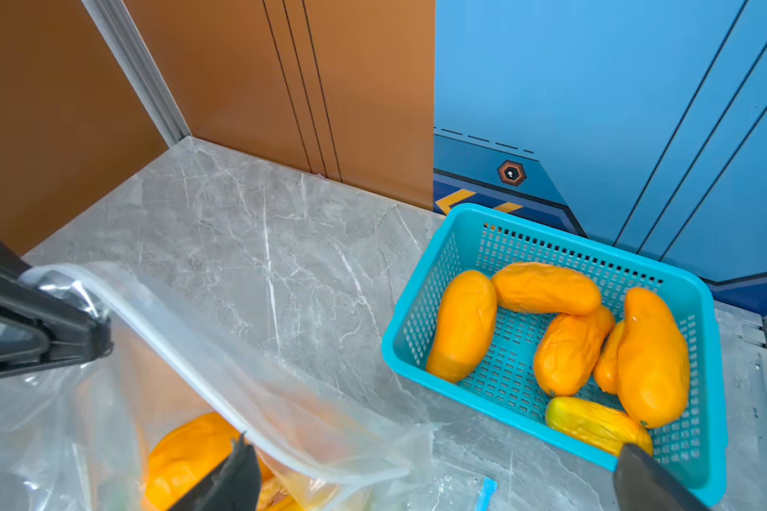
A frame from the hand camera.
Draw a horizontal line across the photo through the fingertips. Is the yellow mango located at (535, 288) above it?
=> Yes.
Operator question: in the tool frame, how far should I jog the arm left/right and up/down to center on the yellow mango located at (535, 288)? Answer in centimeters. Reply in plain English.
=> The sideways and vertical offset from the gripper's axis to the yellow mango located at (535, 288) is 12.8 cm right and 17.5 cm down.
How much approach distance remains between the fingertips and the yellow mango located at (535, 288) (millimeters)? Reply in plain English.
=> The along-axis distance from the fingertips to the yellow mango located at (535, 288) works out to 365 mm.
